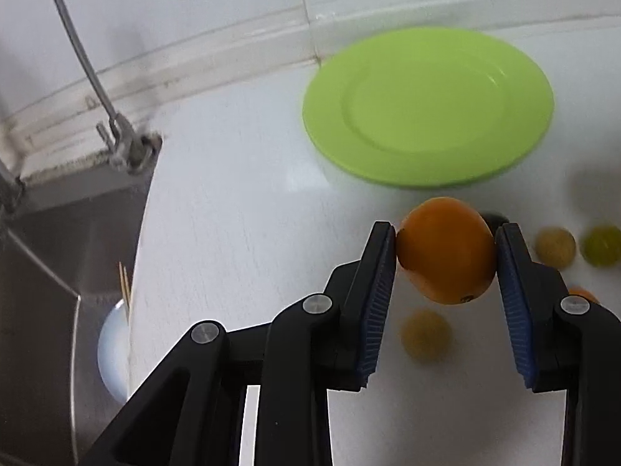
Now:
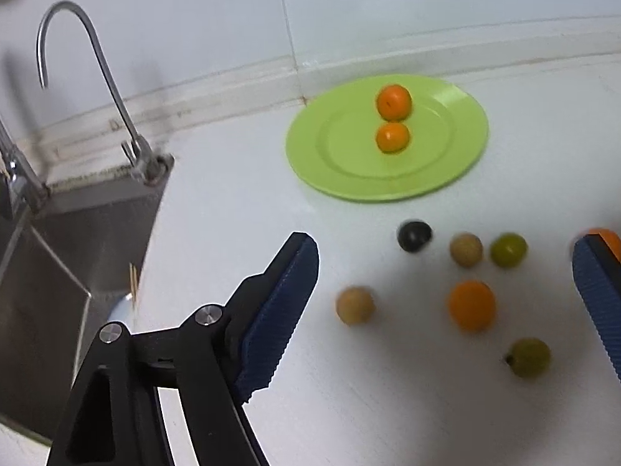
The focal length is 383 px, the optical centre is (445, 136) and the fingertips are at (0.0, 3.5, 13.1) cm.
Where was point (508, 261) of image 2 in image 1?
[605, 259]
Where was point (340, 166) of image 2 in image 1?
[374, 141]
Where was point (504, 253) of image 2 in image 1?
[599, 249]
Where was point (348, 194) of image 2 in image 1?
[386, 177]
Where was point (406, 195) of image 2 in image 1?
[459, 179]
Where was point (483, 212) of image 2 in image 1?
[558, 198]
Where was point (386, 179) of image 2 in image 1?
[432, 157]
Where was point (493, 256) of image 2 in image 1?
[587, 253]
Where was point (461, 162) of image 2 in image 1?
[526, 136]
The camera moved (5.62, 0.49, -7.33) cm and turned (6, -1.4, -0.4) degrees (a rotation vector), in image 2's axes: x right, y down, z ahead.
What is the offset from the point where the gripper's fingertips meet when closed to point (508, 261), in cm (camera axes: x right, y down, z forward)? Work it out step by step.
In image 1: (605, 259)
Lens distortion: too large to triangulate
Depth ~ 27.6 cm
Right of the camera ~ 4.8 cm
Down from the camera ~ 9.5 cm
From the fingertips = (right, down, depth) - fingertips = (4.8, 9.5, 27.6) - (0.0, 3.5, 13.1) = (4.8, 6.0, 14.5) cm
Is that point where the fingertips would close? no
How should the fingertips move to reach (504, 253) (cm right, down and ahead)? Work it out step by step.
In image 1: (599, 249)
Lens distortion: too large to triangulate
Depth ~ 27.7 cm
Right of the camera ~ 4.4 cm
Down from the camera ~ 8.8 cm
From the fingertips = (right, down, depth) - fingertips = (4.4, 8.8, 27.7) - (0.0, 3.5, 13.1) = (4.4, 5.3, 14.6) cm
Is that point where the fingertips would close? no
